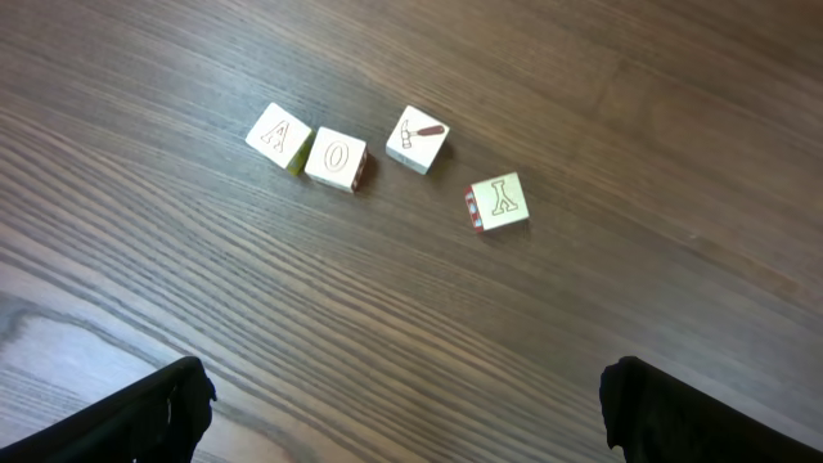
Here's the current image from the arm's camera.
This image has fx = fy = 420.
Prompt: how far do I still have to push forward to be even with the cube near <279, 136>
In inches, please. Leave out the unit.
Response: 7.2

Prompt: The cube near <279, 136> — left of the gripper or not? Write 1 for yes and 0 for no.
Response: 1

